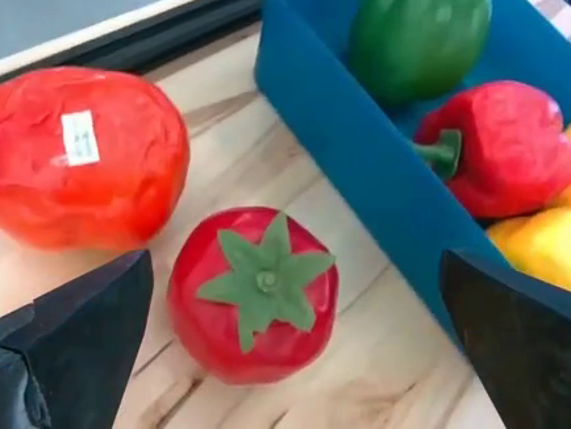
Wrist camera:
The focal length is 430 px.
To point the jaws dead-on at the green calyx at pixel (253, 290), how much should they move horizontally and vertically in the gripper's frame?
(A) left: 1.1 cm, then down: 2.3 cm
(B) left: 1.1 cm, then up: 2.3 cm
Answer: (A) left: 1.1 cm, then down: 2.3 cm
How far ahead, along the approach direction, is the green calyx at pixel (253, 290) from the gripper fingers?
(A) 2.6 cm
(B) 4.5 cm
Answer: (A) 2.6 cm
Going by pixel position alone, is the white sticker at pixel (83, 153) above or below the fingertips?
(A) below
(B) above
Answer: (B) above
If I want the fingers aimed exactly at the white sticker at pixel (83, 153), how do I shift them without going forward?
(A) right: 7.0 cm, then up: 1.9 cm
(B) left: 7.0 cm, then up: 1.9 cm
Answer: (B) left: 7.0 cm, then up: 1.9 cm
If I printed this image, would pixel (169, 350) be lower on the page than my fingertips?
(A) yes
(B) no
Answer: (A) yes
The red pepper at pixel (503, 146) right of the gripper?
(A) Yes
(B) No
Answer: (A) Yes
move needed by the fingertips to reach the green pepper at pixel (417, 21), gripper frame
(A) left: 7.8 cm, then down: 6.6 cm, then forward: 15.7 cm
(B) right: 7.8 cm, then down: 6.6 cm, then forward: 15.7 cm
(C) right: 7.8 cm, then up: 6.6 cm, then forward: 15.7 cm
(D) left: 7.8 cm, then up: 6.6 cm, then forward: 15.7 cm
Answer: (C) right: 7.8 cm, then up: 6.6 cm, then forward: 15.7 cm
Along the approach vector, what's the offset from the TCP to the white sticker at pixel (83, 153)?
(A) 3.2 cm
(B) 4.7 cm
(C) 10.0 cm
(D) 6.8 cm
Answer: (B) 4.7 cm
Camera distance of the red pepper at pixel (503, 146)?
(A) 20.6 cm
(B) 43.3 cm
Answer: (A) 20.6 cm
